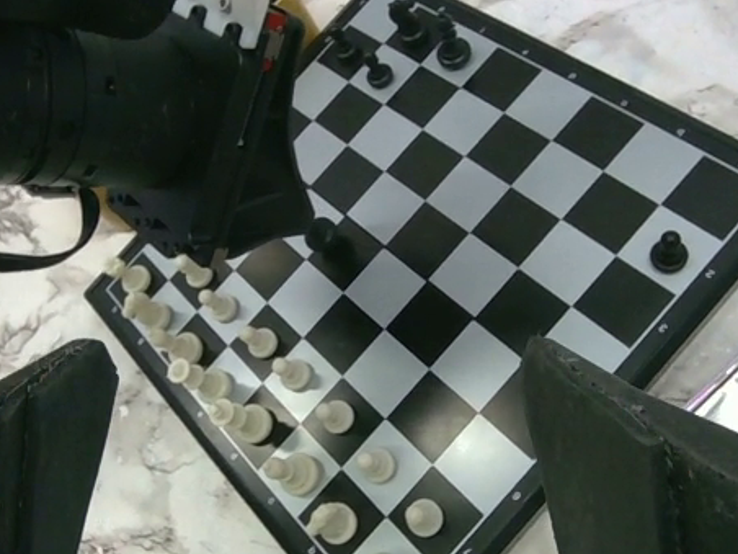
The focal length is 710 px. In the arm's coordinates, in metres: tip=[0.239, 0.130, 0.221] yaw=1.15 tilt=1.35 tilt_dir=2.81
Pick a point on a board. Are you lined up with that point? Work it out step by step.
Board: at (505, 175)
Where the gripper would land if it went straight down: (497, 490)
Offset right in the picture ≈ 0.021 m
Offset up in the picture ≈ 0.153 m
Picture right, in the arm's axes = (cos(yaw), sin(yaw)) = (cos(1.15), sin(1.15)) = (0.408, 0.913)
Picture up, in the arm's axes = (-sin(yaw), cos(yaw)) = (-0.913, 0.408)
Move = offset right · picture right + offset up · picture up = 0.021 · (0.408, 0.913) + 0.153 · (-0.913, 0.408) = (-0.131, 0.082) m
Target = tip + move = (0.239, 0.130) + (-0.131, 0.082) = (0.108, 0.212) m
Length of the move = √((-0.131)² + 0.082²) = 0.155 m
Lined up (within 0.02 m)? 0.155 ≥ 0.02, so no
